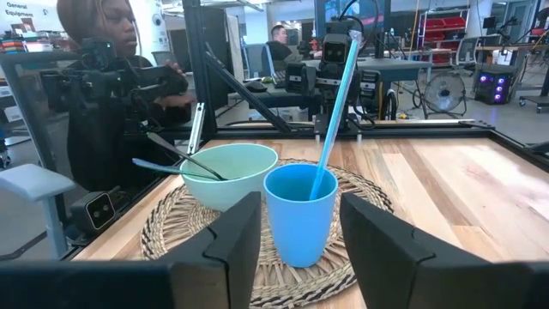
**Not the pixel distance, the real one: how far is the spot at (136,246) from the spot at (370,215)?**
37.4 centimetres.

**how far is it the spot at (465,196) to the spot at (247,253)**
48.8 centimetres.

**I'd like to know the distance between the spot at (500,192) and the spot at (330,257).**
33.1 centimetres.

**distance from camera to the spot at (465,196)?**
44.8 centimetres.

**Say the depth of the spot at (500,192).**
45.2 centimetres.

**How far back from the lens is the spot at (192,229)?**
39.4 centimetres.

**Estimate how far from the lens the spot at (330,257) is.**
33.4 centimetres.

